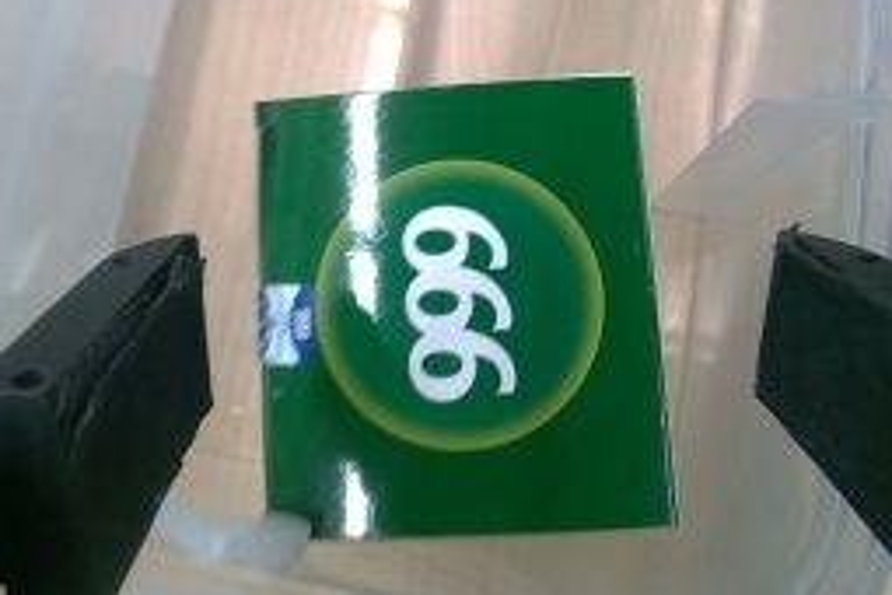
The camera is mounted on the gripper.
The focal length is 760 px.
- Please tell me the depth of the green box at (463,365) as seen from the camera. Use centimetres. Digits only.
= 14
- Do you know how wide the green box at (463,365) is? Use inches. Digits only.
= 3
